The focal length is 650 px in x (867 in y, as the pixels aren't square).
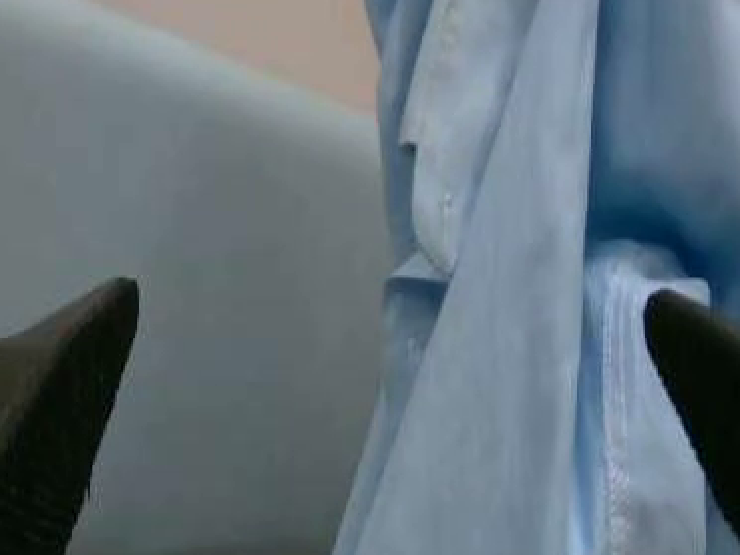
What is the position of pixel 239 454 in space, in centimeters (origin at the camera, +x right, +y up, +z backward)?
(-13.7, -13.9, -66.6)

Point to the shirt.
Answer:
(601,267)

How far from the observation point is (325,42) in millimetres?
719

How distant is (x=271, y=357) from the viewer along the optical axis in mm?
663

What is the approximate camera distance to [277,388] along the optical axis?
676mm

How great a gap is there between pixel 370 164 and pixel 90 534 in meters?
0.39

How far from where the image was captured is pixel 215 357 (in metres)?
0.63

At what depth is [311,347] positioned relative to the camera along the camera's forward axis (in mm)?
687

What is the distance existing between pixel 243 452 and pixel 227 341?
0.10m

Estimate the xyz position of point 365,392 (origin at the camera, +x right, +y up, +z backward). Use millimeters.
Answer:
(-6, -99, -737)

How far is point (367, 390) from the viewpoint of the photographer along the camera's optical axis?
73.8 centimetres

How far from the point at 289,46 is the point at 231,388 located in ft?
0.92

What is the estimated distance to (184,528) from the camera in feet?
2.10

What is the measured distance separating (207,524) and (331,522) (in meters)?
0.15

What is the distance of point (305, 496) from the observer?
72.5 cm
